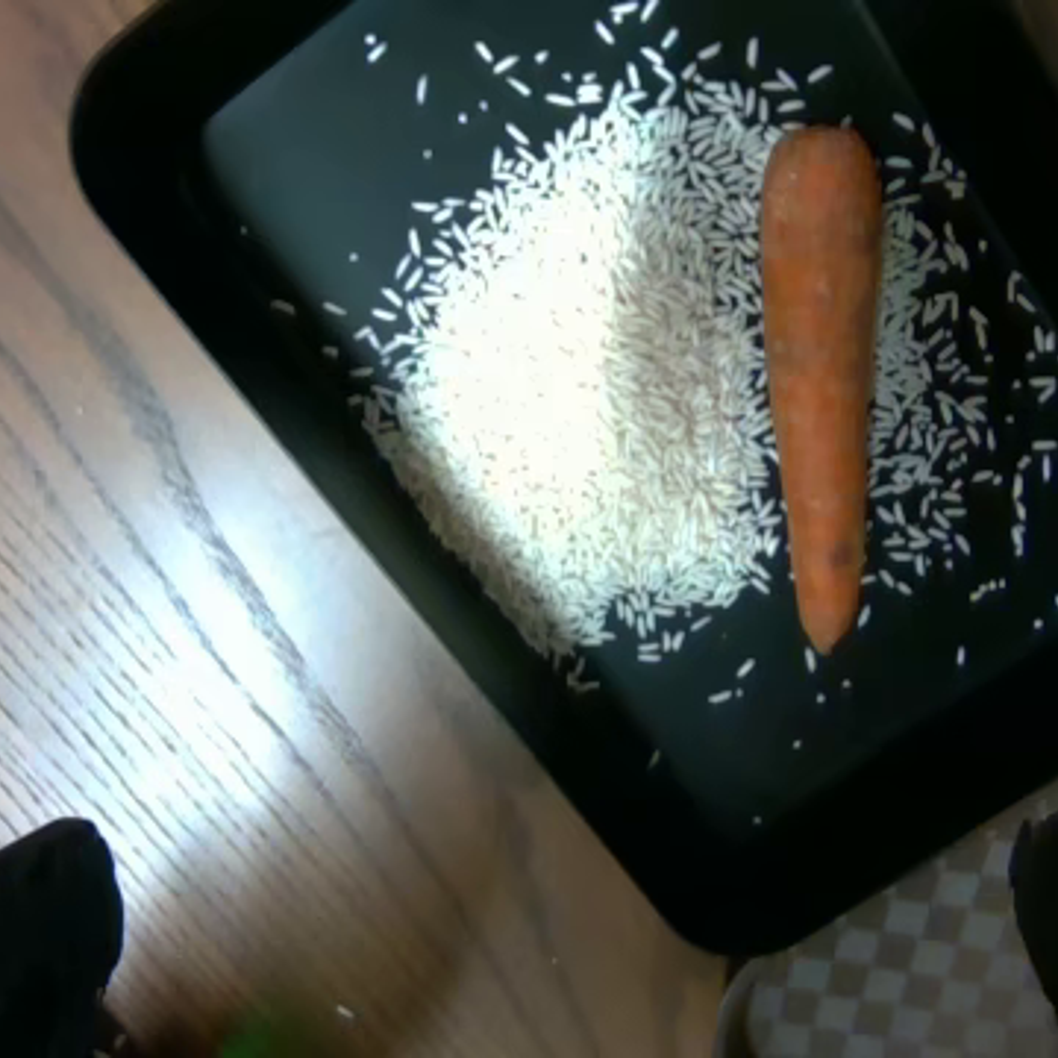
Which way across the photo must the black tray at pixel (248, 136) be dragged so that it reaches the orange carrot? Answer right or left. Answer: right
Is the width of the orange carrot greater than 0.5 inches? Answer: yep
